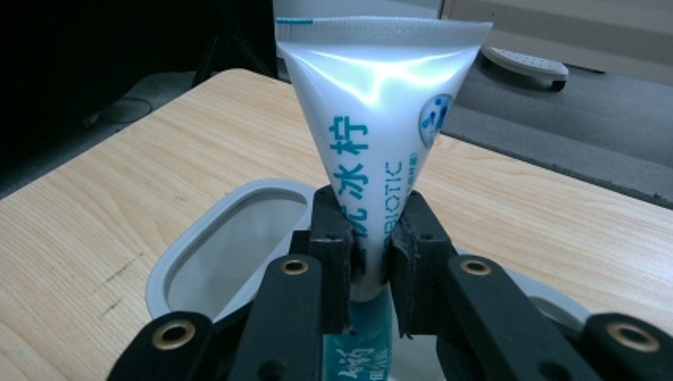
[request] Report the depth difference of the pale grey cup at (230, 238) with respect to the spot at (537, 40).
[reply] -931 millimetres
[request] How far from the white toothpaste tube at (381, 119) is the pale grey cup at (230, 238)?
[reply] 105 millimetres
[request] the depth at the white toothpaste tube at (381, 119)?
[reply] 74 millimetres
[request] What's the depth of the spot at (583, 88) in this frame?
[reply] 1613 millimetres
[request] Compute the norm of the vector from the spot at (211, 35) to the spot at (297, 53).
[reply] 1463 millimetres
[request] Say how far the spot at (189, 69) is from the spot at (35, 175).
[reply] 723 millimetres
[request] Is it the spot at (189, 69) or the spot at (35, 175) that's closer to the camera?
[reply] the spot at (35, 175)
